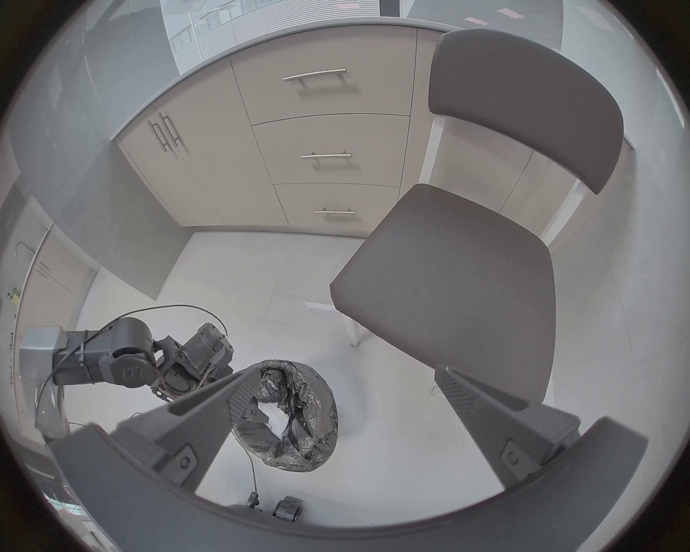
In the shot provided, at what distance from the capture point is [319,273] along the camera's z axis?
31.76 inches

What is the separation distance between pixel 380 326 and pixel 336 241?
704 mm

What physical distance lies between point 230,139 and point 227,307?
670 millimetres

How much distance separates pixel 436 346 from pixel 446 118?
0.427m

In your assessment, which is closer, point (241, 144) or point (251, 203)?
point (241, 144)

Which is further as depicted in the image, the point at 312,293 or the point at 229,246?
the point at 229,246

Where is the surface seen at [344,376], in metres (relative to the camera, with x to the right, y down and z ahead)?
(-0.003, 0.345, 0.593)

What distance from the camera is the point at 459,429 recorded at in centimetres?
45.9

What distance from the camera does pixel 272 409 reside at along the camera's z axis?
0.417 m

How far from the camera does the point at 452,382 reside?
0.239 ft

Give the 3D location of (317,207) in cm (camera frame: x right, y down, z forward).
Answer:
(-10.6, -26.3, 69.3)

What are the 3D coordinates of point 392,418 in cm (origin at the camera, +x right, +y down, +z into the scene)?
(15.6, 47.0, 50.8)

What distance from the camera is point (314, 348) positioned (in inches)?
25.47

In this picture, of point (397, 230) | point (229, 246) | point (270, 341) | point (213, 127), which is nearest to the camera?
point (397, 230)

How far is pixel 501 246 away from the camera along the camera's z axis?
284mm

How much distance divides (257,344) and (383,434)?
0.559m

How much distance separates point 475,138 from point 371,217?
1.438 ft

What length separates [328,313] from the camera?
0.713 meters

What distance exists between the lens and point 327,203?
0.669 meters

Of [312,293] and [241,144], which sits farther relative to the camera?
[312,293]

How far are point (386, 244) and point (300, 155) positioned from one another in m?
0.434

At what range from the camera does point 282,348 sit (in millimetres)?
653

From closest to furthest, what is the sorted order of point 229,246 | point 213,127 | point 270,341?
point 213,127 → point 270,341 → point 229,246
